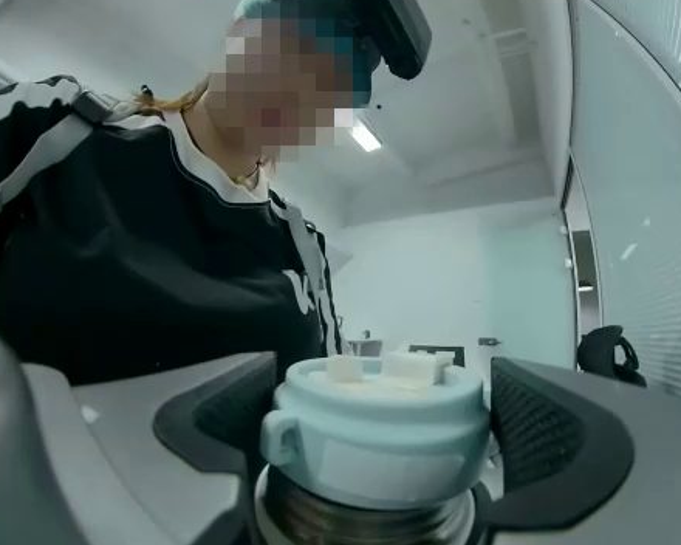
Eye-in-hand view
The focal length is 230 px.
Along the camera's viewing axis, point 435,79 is 1.8 m out.
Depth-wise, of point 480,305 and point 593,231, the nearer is point 593,231.
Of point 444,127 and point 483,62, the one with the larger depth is point 444,127.
